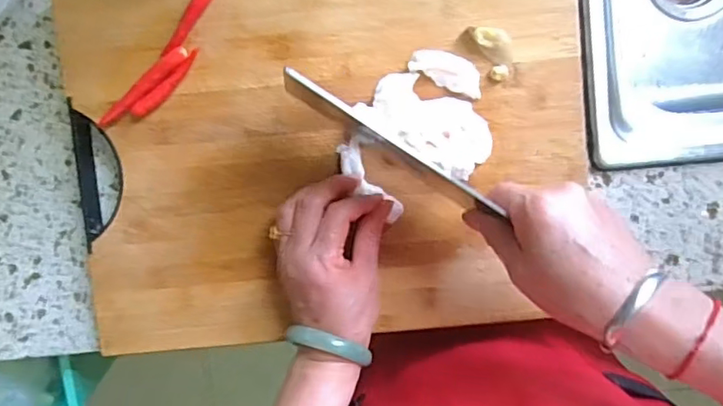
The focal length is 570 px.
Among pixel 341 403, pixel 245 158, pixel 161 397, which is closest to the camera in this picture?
pixel 341 403

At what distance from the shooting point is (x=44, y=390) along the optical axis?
0.569 metres

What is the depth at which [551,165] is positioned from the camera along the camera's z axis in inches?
17.19

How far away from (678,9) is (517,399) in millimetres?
529

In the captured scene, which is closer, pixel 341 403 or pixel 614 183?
pixel 341 403

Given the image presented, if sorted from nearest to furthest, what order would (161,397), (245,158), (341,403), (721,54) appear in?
(341,403), (245,158), (721,54), (161,397)

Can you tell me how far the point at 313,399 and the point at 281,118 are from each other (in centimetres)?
20.8

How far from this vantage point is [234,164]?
44.3cm

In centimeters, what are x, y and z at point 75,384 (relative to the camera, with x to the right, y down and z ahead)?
(-28.1, 17.8, 55.8)

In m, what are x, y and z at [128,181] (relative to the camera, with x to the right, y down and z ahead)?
(-0.183, -0.017, 0.444)

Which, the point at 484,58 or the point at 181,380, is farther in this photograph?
the point at 181,380

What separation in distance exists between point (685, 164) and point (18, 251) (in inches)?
21.93

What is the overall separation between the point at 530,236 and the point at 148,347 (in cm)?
32.0

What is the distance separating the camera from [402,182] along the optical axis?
17.40 inches

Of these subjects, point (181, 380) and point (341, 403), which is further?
point (181, 380)

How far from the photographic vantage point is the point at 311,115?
43.7 cm

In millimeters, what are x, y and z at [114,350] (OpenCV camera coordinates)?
(-205, 122, 470)

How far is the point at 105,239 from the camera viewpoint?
1.474ft

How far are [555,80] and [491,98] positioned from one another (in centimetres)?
5.1

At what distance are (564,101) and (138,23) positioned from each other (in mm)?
330

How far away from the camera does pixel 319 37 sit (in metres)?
0.433

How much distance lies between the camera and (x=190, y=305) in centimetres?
45.3

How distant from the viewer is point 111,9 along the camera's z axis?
0.424 metres
